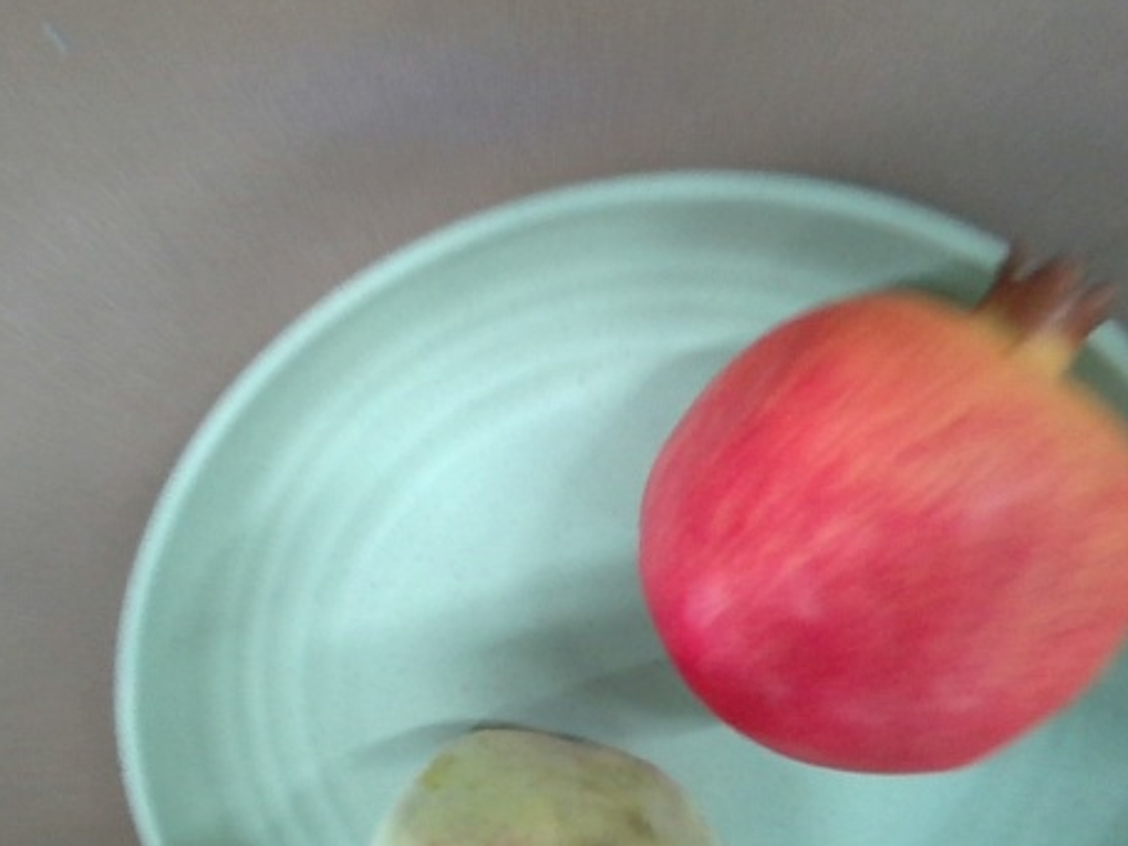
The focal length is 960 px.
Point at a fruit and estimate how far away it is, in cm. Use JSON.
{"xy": [903, 524], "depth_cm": 13.1}
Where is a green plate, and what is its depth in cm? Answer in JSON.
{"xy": [385, 561], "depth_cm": 21.3}
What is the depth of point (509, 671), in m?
0.219
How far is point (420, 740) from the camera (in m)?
0.226
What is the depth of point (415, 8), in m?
0.181
